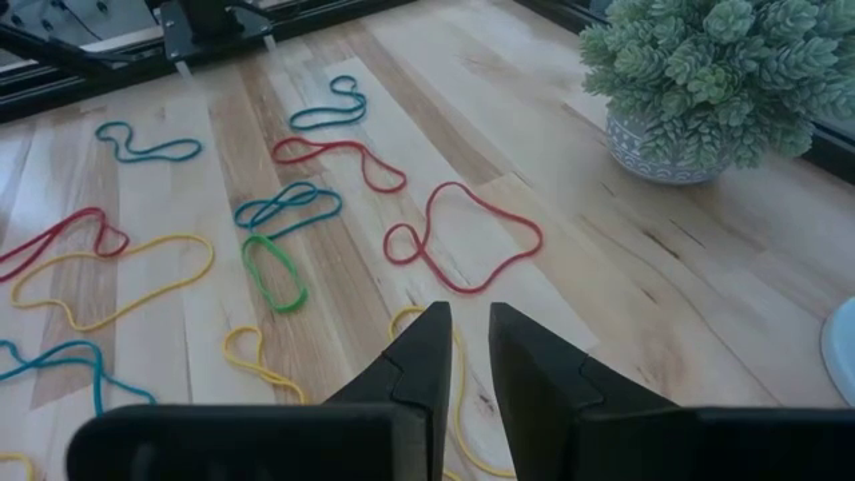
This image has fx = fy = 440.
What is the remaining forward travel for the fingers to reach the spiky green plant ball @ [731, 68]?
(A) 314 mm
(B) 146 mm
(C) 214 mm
(B) 146 mm
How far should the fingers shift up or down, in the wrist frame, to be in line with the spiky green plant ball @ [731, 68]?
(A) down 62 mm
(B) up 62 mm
(B) up 62 mm
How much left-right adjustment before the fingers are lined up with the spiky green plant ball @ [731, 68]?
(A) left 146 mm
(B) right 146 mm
(B) right 146 mm
